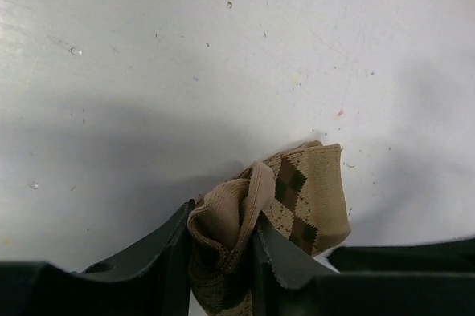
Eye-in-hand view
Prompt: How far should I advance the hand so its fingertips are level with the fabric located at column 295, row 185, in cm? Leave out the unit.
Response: 3.4

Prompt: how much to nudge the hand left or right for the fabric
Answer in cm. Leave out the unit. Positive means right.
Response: +4.1

